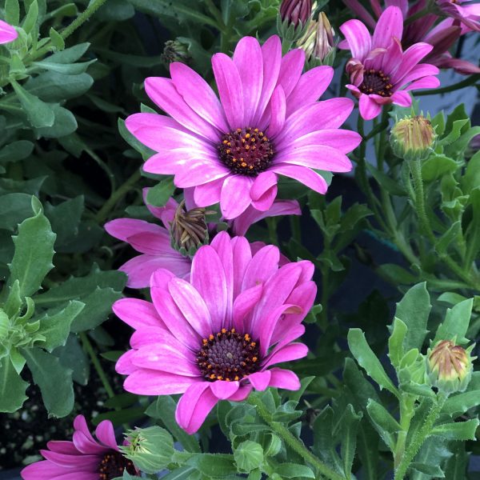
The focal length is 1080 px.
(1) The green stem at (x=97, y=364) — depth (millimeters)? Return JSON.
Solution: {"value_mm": 359}
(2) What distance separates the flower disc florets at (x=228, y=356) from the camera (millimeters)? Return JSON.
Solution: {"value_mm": 266}
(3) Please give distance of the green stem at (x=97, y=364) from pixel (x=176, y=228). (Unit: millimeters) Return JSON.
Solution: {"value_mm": 96}
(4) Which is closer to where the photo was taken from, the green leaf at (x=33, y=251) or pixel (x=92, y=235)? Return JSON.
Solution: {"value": "green leaf at (x=33, y=251)"}
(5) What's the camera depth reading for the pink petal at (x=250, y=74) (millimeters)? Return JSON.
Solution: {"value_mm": 278}
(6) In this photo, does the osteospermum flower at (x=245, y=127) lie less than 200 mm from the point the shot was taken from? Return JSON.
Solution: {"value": false}
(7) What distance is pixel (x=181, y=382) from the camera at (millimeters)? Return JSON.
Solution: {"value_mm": 247}
